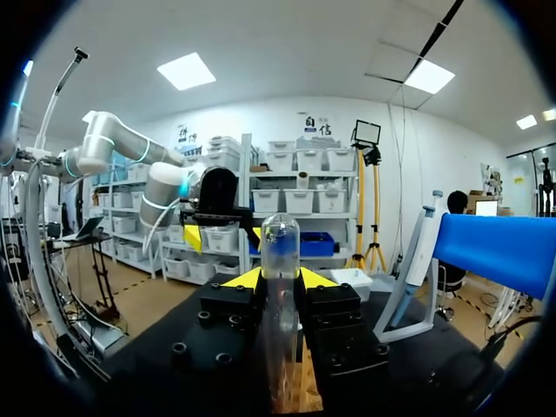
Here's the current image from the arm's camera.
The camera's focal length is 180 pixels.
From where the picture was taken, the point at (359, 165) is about 166.8cm away.
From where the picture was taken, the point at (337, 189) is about 166.1cm away.
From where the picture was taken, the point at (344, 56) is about 142.8cm away.
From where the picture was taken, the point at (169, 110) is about 247.5cm away.
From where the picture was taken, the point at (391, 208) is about 217.1cm away.
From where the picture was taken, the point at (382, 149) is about 221.6cm away.
